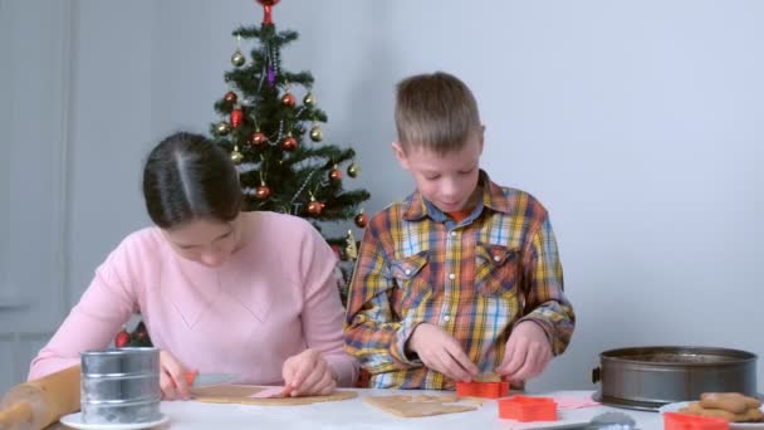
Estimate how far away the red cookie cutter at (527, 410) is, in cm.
242.8
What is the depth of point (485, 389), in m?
2.643
